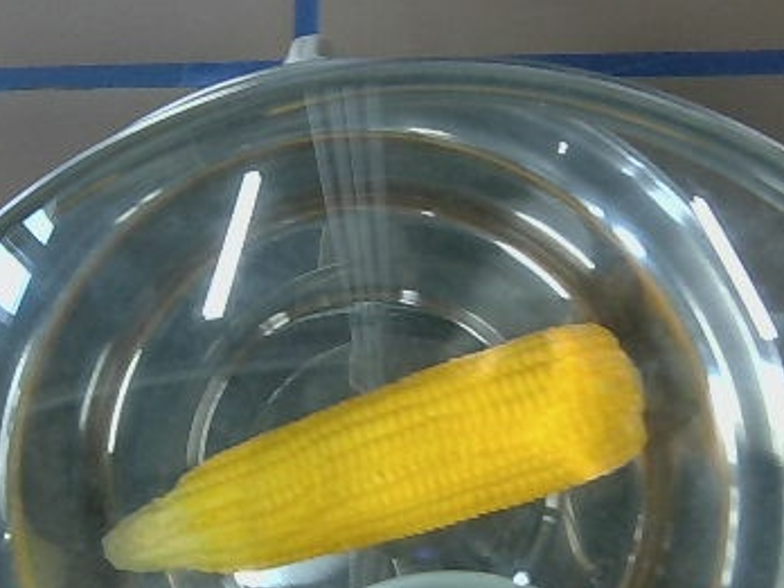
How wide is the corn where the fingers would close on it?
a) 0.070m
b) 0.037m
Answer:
b
